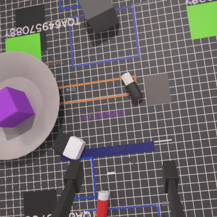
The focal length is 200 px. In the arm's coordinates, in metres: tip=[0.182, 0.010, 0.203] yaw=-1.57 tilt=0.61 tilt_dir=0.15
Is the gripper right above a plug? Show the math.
Plug: at (131, 87)
Spot straight below the gripper: (139, 150)
Gap right in the image ≈ -0.009 m
Gap up in the image ≈ 0.080 m
Image right, in the arm's axes = (cos(yaw), sin(yaw)) = (cos(-1.57), sin(-1.57)) = (0.001, -1.000)
Image up, in the arm's axes = (-sin(yaw), cos(yaw)) = (1.000, 0.001)
Move = gap right × image right + gap up × image up = -0.009 × (0.001, -1.000) + 0.080 × (1.000, 0.001) = (0.080, 0.009) m
New position = tip + move = (0.182, 0.010) + (0.080, 0.009) = (0.262, 0.019) m
Distance to move = √(0.080² + 0.009²) = 0.081 m
Lined up (within 0.02 m)? 0.081 ≥ 0.02, so no
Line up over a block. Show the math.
Block: at (9, 108)
Spot straight below the gripper: (139, 150)
Gap right in the image ≈ -0.155 m
Gap up in the image ≈ 0.053 m
Image right, in the arm's axes = (cos(yaw), sin(yaw)) = (cos(-1.57), sin(-1.57)) = (0.001, -1.000)
Image up, in the arm's axes = (-sin(yaw), cos(yaw)) = (1.000, 0.001)
Move = gap right × image right + gap up × image up = -0.155 × (0.001, -1.000) + 0.053 × (1.000, 0.001) = (0.053, 0.155) m
New position = tip + move = (0.182, 0.010) + (0.053, 0.155) = (0.235, 0.165) m
Distance to move = √(0.053² + 0.155²) = 0.164 m
Lined up to begin with (within 0.02 m)? 0.164 ≥ 0.02, so no
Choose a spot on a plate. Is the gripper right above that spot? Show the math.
Plate: at (38, 96)
Spot straight below the gripper: (139, 150)
Gap right in the image ≈ -0.141 m
Gap up in the image ≈ 0.074 m
Image right, in the arm's axes = (cos(yaw), sin(yaw)) = (cos(-1.57), sin(-1.57)) = (0.001, -1.000)
Image up, in the arm's axes = (-sin(yaw), cos(yaw)) = (1.000, 0.001)
Move = gap right × image right + gap up × image up = -0.141 × (0.001, -1.000) + 0.074 × (1.000, 0.001) = (0.074, 0.141) m
New position = tip + move = (0.182, 0.010) + (0.074, 0.141) = (0.256, 0.151) m
Distance to move = √(0.074² + 0.141²) = 0.159 m
Lined up (within 0.02 m)? 0.159 ≥ 0.02, so no
